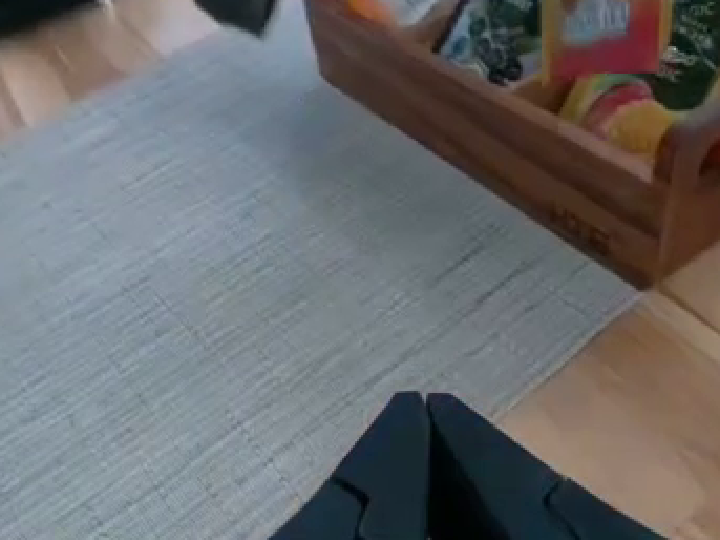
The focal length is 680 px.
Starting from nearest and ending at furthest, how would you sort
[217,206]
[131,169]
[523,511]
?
1. [523,511]
2. [217,206]
3. [131,169]

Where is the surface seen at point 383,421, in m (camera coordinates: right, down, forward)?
(0.003, 0.021, 0.093)

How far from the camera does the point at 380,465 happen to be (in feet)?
0.25

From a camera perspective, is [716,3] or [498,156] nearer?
[716,3]

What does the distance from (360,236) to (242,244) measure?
0.177 feet

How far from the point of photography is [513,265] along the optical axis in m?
0.27

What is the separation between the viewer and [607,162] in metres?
0.23

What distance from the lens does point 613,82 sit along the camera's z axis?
0.845ft

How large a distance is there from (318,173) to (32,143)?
19.4 cm

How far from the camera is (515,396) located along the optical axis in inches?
8.97

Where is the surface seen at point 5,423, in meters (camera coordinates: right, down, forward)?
(-0.135, 0.058, 0.257)

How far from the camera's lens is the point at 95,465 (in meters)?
0.24

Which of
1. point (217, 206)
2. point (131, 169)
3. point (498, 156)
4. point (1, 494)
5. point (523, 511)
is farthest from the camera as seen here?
point (131, 169)

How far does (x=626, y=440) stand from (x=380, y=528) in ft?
0.56

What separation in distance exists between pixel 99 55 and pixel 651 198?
0.41m

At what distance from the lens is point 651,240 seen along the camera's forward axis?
0.24m

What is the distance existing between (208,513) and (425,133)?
20.3 cm

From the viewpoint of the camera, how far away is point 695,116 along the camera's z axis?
21.3 centimetres

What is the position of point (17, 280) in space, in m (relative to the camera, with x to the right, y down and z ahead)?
(-0.160, 0.005, 0.321)

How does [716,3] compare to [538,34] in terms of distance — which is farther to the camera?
[538,34]

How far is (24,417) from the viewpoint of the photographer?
25.8 cm

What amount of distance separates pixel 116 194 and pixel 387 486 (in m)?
0.32

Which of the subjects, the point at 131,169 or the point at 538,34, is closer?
the point at 538,34
